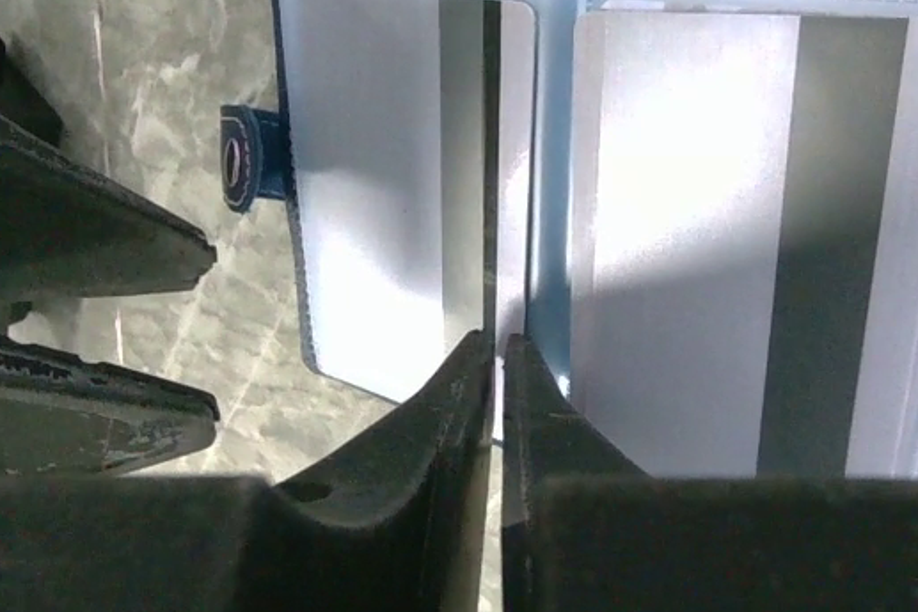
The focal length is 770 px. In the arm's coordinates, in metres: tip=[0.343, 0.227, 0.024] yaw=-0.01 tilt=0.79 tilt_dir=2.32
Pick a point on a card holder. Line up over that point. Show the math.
Card holder: pixel (808, 167)
Going straight down, the gripper lands at: (532, 327)
Gap right in the picture ≈ 0.055 m
Gap up in the picture ≈ 0.044 m
Picture right, in the arm's axes = (cos(yaw), sin(yaw)) = (cos(-0.01), sin(-0.01)) = (1.000, -0.010)
Picture up, in the arm's axes = (-sin(yaw), cos(yaw)) = (0.010, 1.000)
Move = gap right × picture right + gap up × picture up = 0.055 × (1.000, -0.010) + 0.044 × (0.010, 1.000) = (0.055, 0.043) m
New position = tip + move = (0.343, 0.227) + (0.055, 0.043) = (0.398, 0.270) m
Distance to move = √(0.055² + 0.043²) = 0.070 m
Lined up to begin with (within 0.02 m)? 0.070 ≥ 0.02, so no
